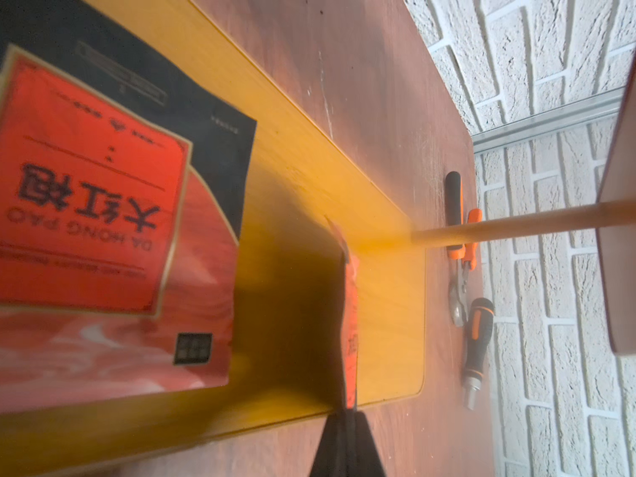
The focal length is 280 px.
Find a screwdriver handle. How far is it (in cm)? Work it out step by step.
Position in the image: (481, 312)
Edge pixels: (469, 376), (485, 298)
Apparent span = √((485 - 469)² + (376 - 298)²) = 80 px
Actual span ≈ 11.3 cm
Distance from the camera = focal length × actual span / apparent span = 280 × 11.3 / 80 = 39.5 cm
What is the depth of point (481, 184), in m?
0.629
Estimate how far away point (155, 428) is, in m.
0.086
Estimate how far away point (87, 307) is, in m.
0.070
